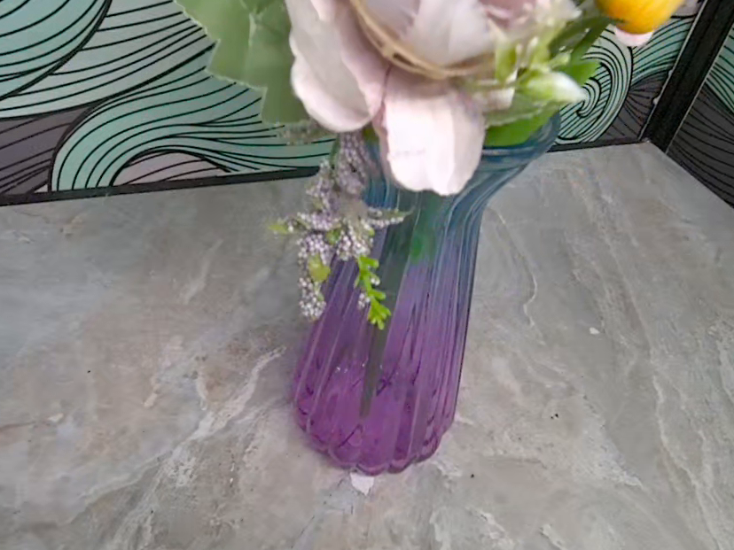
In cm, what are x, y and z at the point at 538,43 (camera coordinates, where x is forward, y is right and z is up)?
(12.8, 3.7, 4.6)

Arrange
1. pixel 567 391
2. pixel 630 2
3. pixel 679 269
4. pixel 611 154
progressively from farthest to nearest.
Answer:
1. pixel 611 154
2. pixel 679 269
3. pixel 567 391
4. pixel 630 2

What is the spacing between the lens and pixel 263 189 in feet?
1.901

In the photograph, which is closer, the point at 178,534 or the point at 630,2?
the point at 630,2

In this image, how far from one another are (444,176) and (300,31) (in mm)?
44

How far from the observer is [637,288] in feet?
1.836

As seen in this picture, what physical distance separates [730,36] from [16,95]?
788mm

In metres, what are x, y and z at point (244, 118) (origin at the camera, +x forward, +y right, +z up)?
(0.594, -0.120, 0.143)

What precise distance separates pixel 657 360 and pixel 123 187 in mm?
502

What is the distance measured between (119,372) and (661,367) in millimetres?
419

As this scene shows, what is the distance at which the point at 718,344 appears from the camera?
20.48 inches

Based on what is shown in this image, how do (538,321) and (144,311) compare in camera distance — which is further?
(538,321)

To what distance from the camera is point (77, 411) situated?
1.237 feet

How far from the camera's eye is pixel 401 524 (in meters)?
0.353

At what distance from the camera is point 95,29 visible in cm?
49.5

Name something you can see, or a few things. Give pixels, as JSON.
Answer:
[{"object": "ribbed blue-to-purple glass vase", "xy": [380, 374]}]

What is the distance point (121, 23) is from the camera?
500 millimetres

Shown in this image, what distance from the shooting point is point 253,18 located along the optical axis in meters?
0.173
